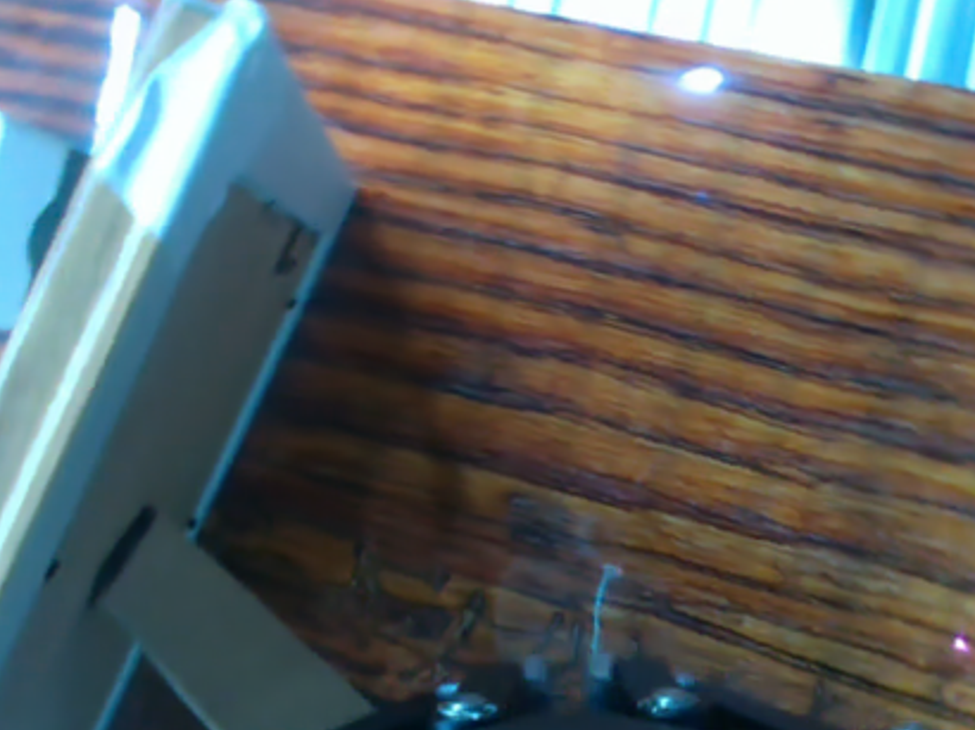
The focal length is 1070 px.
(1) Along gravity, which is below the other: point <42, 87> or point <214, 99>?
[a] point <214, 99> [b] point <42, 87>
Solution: b
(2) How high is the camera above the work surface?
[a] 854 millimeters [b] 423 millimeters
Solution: b
